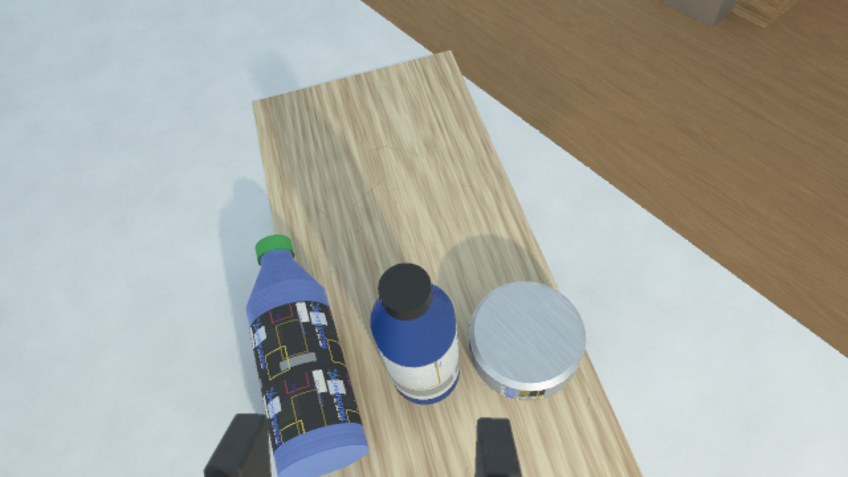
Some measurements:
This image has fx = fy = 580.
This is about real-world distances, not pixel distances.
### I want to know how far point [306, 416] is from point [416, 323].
around 10.7 cm

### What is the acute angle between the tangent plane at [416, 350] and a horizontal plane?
around 65°

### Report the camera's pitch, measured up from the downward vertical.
around 31°

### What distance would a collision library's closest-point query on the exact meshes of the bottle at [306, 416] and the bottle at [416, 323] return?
around 2.8 cm

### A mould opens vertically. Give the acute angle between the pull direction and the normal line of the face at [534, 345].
around 0°

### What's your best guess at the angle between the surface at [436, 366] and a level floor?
around 90°

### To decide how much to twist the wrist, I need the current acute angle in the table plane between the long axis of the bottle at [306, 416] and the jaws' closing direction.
around 70°

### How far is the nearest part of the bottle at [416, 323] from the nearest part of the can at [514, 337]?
around 0.9 cm

